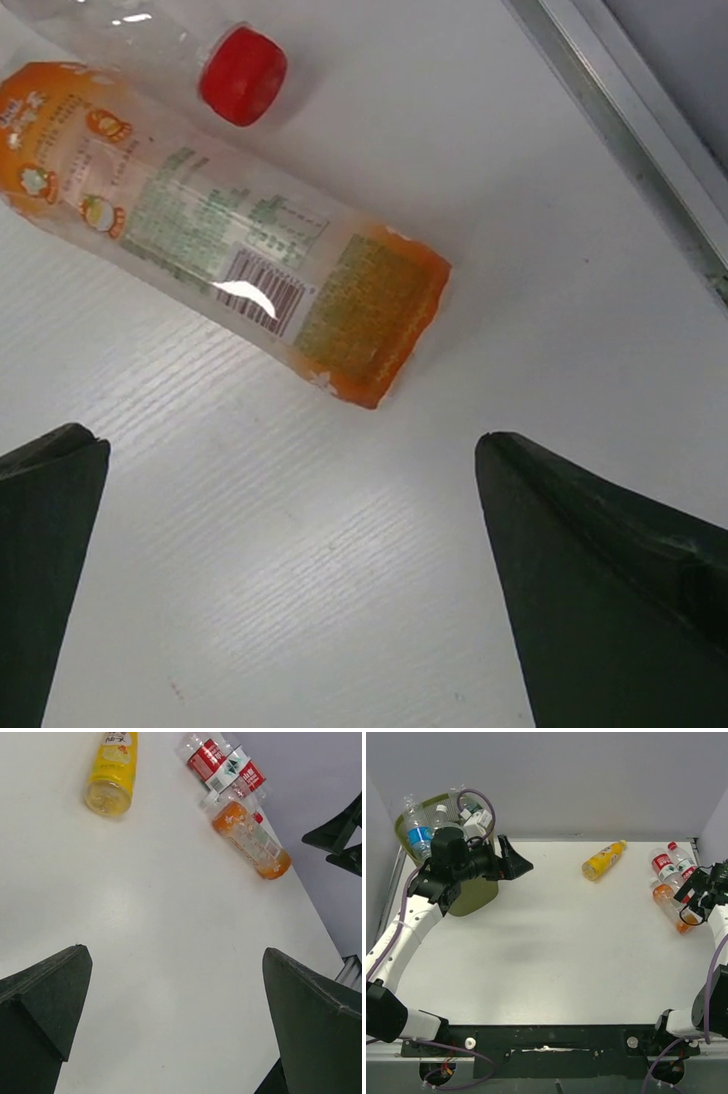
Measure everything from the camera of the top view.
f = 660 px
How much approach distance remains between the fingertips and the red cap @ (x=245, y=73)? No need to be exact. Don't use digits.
fifteen centimetres
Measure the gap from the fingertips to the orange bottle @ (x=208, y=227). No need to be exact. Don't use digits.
ten centimetres
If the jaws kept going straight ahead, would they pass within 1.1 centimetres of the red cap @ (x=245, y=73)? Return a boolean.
false
